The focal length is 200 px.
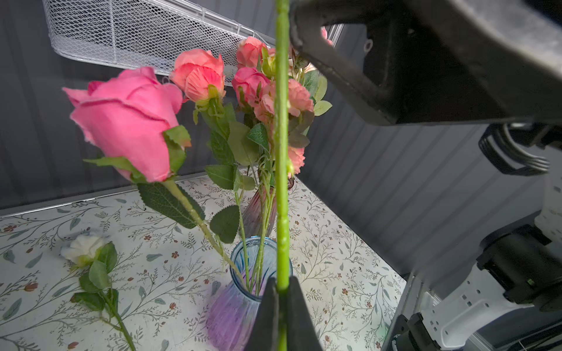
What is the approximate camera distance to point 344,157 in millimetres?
849

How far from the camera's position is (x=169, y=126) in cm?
11.7

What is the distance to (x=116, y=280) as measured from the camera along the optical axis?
403mm

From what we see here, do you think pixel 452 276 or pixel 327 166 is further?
pixel 327 166

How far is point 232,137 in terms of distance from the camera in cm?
26.2

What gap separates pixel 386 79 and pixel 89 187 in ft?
2.389

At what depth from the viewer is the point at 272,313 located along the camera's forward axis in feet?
0.231

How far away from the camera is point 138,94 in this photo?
4.09 inches

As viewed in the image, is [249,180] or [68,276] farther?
[68,276]

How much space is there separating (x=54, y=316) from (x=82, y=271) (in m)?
0.075

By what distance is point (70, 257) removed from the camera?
0.371 m

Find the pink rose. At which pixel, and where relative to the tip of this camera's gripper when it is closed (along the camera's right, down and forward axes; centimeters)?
(127, 121), offset (-7.9, -7.7, 0.8)

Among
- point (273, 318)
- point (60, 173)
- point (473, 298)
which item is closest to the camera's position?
point (273, 318)

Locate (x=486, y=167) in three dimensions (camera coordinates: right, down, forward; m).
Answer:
(0.585, -0.022, 0.561)

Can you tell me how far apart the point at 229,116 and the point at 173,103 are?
148 millimetres

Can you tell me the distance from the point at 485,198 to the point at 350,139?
0.441 m

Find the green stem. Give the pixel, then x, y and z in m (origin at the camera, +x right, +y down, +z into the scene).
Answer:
(281, 152), at (0.000, -0.008, 0.074)

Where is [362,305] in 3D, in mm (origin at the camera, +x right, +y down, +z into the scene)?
(234, 350, 568)

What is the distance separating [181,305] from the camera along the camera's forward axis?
41.2 centimetres
